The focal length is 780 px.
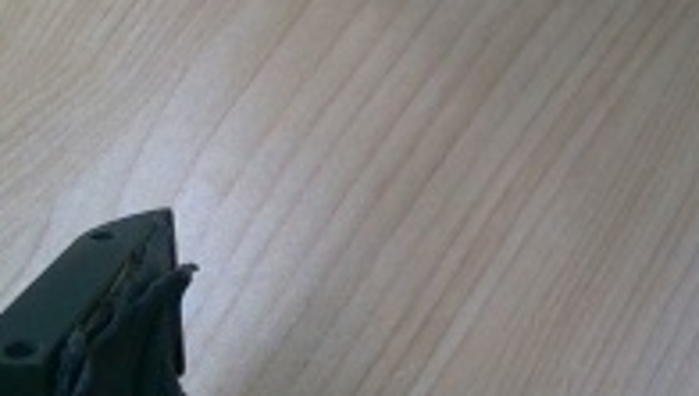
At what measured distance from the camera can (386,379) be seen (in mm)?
146

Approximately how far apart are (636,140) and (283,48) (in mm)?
81

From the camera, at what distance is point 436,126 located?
0.551ft

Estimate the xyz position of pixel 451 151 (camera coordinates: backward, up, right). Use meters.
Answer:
(-0.166, 0.010, 0.022)

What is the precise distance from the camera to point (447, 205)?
0.161 m

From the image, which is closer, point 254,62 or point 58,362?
point 58,362

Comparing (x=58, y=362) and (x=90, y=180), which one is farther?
(x=90, y=180)

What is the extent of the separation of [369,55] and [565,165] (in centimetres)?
4.9

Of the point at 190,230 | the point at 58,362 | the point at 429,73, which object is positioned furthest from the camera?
the point at 429,73

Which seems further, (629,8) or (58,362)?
(629,8)

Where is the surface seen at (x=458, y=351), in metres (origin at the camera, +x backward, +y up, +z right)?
(-0.150, -0.030, 0.021)

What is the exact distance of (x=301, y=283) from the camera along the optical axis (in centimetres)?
15.1

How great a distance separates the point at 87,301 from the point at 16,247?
7.5cm

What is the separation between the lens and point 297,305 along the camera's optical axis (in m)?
0.149

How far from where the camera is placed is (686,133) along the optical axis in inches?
6.93

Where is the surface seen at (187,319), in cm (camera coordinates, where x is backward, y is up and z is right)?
(-14.5, -2.3, -3.0)

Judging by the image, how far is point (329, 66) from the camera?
0.170 metres

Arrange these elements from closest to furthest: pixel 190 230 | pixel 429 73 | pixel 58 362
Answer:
pixel 58 362, pixel 190 230, pixel 429 73

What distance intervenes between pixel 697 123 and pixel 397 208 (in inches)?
2.95

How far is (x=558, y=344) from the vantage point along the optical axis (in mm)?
153

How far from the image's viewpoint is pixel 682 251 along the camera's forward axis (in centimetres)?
16.5

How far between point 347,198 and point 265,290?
2.6 centimetres
